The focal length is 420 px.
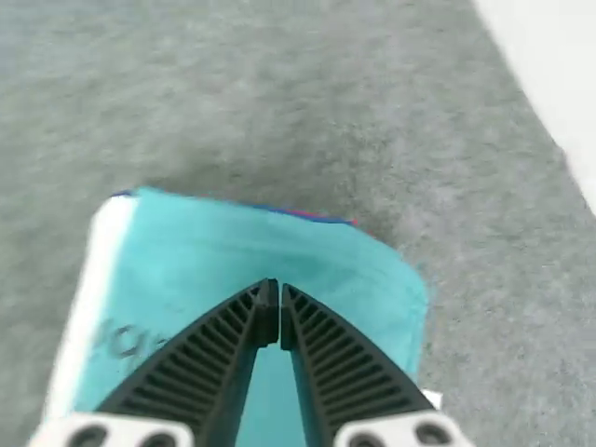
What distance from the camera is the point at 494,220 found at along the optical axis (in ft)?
1.02

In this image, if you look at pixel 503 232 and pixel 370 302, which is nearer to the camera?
pixel 370 302

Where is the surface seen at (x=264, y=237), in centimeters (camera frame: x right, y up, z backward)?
(-2.1, -0.6, -20.1)

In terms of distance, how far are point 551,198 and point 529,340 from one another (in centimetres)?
11.2

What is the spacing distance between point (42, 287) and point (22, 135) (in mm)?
92

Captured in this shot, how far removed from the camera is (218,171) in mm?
271

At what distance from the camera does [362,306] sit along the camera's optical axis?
0.20 m

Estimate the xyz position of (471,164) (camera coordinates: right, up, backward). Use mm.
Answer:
(124, 45, -319)

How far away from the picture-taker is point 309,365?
0.10 meters

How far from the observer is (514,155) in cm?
33.0

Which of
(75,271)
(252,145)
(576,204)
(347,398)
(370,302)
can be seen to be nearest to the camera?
(347,398)

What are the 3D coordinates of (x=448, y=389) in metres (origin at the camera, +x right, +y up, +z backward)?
(0.090, -0.106, -0.271)

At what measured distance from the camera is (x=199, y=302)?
190 mm

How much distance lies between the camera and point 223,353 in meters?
0.10

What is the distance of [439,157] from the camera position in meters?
0.31

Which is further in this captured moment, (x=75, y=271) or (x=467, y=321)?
(x=467, y=321)

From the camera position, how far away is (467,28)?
0.35 metres

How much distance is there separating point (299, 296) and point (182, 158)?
176 mm

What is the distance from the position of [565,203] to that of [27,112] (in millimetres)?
381

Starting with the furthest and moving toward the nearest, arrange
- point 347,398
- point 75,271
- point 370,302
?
point 75,271, point 370,302, point 347,398

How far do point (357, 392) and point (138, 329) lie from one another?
12.4cm

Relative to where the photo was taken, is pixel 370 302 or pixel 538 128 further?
pixel 538 128

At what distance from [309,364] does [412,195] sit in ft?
0.73
